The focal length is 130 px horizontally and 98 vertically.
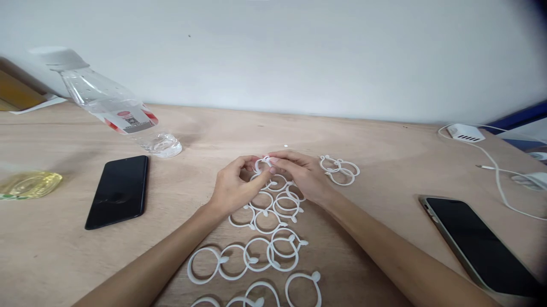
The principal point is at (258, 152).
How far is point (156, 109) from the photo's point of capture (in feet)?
1.460

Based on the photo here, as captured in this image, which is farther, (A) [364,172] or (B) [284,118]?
(B) [284,118]

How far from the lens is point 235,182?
0.199m

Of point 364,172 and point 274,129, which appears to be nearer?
point 364,172

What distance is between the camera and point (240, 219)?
0.221 m

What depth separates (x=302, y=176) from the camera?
18.3 cm

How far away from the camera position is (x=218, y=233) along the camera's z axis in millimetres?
206

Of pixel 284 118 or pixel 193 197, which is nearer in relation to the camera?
pixel 193 197

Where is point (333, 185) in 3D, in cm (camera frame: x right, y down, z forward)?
(15.3, 9.0, 27.1)

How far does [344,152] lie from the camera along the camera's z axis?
33.3 centimetres

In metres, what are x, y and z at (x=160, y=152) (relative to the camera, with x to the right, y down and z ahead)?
(-0.224, 0.000, 0.301)

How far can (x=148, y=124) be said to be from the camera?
21.8 centimetres

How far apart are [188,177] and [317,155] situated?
0.974 ft

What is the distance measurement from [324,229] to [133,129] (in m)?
0.374

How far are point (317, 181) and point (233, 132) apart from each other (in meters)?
0.268

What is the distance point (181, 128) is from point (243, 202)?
330 millimetres

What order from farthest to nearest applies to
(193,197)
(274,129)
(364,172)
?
(274,129)
(364,172)
(193,197)

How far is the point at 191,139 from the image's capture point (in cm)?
34.7

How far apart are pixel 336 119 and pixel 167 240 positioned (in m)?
0.529

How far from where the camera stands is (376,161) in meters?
0.320

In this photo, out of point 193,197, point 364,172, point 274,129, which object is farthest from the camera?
point 274,129

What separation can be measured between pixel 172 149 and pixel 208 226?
0.230 meters

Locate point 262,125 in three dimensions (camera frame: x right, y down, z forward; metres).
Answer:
(0.010, -0.105, 0.389)
